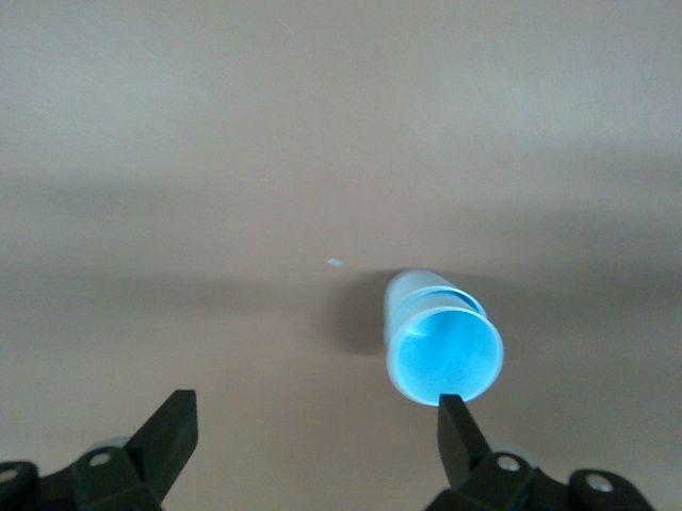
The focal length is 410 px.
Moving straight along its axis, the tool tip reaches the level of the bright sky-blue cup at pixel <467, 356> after 14.2 centimeters.
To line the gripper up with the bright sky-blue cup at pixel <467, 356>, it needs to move 10.2 centimeters to the right.
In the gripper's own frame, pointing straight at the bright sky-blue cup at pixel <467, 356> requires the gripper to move down.
